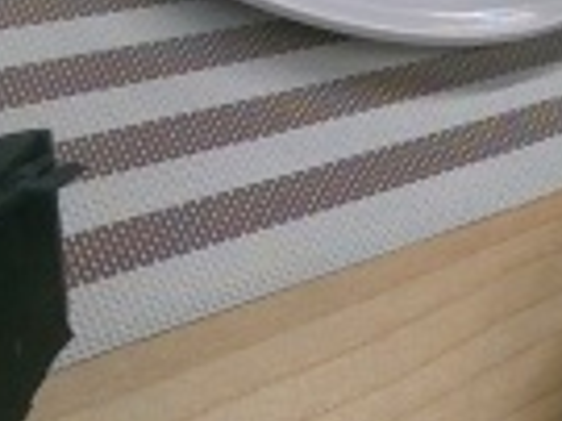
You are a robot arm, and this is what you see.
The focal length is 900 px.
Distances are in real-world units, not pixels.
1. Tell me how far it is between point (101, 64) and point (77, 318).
Approximately 2.5 inches.
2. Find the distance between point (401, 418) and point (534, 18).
Around 4.4 inches, point to point.
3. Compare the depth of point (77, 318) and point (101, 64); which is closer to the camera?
The nearer one is point (77, 318).
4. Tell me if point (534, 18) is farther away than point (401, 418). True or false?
True
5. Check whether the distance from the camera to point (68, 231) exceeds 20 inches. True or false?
False
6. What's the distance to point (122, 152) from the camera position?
7.7 inches from the camera.
